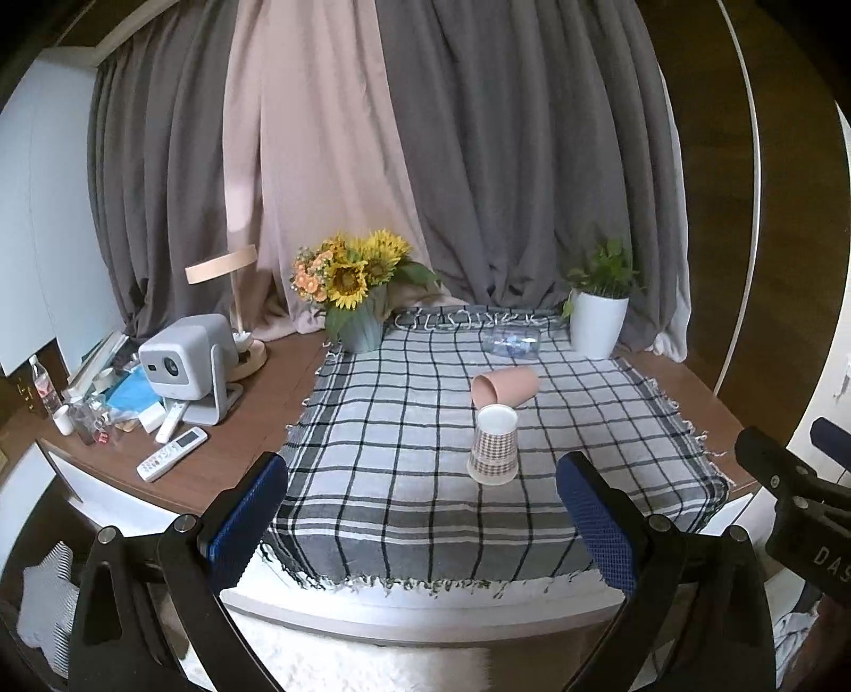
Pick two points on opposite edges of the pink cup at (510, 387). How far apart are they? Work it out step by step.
Real span ≈ 12.3 cm
Edges: (471, 394), (539, 383)
Span in the image = √((539 - 471)² + (394 - 383)²) = 69 px
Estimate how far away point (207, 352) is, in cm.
50.0
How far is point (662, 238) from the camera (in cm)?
56.7
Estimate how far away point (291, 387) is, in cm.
65.4
